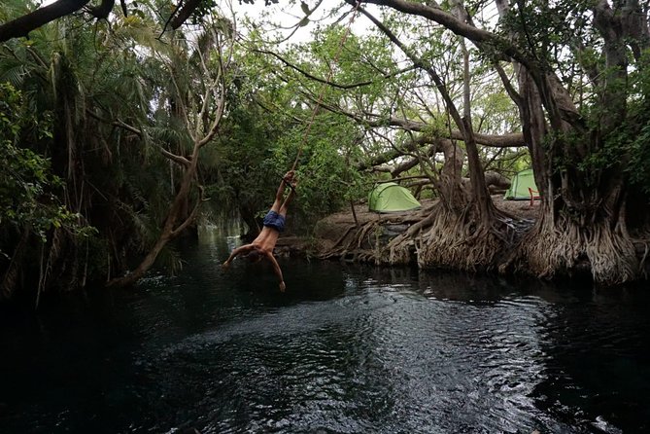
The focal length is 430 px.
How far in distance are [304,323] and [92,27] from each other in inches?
359

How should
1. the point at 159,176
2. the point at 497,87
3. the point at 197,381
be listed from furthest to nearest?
the point at 497,87
the point at 159,176
the point at 197,381

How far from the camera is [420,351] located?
714cm

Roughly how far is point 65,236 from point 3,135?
7.15m

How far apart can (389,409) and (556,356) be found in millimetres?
3076

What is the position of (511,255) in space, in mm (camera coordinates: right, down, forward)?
(5463, 1124, 12531)

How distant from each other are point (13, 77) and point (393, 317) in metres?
9.62

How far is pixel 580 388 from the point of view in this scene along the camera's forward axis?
556 cm

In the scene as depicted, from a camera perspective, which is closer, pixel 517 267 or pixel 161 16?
pixel 161 16

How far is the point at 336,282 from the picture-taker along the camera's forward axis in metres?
13.9

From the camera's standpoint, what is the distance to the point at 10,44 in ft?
30.4

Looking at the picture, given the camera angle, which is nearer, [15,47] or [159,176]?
[15,47]

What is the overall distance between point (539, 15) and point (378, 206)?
42.5ft

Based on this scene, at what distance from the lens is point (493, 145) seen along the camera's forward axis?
51.0 feet

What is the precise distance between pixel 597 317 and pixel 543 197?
4.40m

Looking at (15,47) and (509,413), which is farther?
(15,47)

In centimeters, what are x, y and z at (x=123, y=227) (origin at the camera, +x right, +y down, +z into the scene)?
(-689, 35, 1466)

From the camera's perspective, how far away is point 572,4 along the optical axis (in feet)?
22.9

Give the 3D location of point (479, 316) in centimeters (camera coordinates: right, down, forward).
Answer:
(322, 207, 891)

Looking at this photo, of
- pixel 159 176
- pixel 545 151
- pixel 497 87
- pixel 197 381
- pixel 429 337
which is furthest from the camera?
pixel 497 87

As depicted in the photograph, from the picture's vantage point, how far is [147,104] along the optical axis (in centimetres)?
1252

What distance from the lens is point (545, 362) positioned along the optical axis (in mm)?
6406

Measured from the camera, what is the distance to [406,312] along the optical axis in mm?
9672
